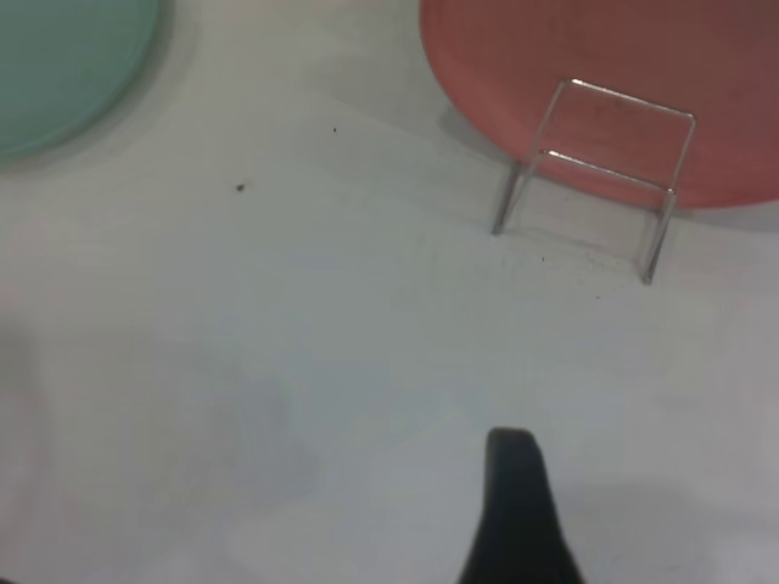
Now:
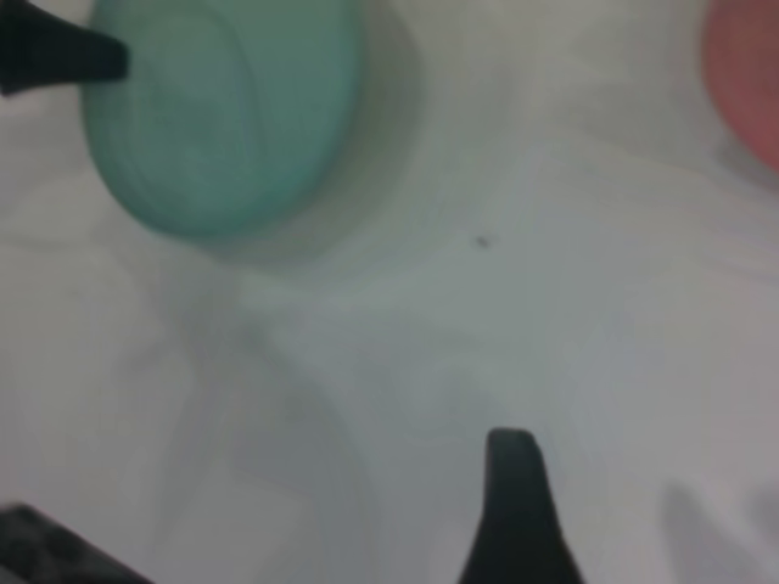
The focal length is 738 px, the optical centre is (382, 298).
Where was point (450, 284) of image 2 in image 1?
[219, 223]
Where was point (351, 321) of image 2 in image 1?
[119, 259]
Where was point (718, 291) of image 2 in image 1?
[446, 231]
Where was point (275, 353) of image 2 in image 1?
[36, 291]
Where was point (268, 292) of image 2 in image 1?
[28, 231]
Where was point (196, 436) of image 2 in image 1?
out of view
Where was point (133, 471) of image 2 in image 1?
out of view
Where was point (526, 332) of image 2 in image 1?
[289, 267]
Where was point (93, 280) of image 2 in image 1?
out of view
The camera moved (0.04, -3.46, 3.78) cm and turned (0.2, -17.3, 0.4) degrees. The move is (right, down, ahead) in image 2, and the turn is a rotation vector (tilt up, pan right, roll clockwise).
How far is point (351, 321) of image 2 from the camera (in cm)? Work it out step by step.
Same point in image 1: (119, 259)
Lens distortion: small
Without the rotation = (119, 259) rotated by (-0.2, 17.3, -0.4) degrees = (352, 265)
Disparity in y = 265 − 321 = -56 px
Pixels from centre = 265 − 298 = -33 px
Depth = (focal length × move down − pixels from centre × move ahead) / disparity = (738 × (-3.46) − (-33) × 3.78) / (-56) = (-2553.48 − (-124.74)) / (-56) = -2428.74 / (-56) = 43.4 cm
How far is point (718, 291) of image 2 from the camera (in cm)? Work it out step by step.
Same point in image 1: (446, 231)
Lens distortion: small
Without the rotation = (446, 231) rotated by (-0.2, 17.3, -0.4) degrees = (683, 227)
Disparity in y = 227 − 291 = -64 px
Pixels from centre = 227 − 298 = -71 px
Depth = (focal length × move down − pixels from centre × move ahead) / disparity = (738 × (-3.46) − (-71) × 3.78) / (-64) = (-2553.48 − (-268.38)) / (-64) = -2285.1 / (-64) = 35.7 cm
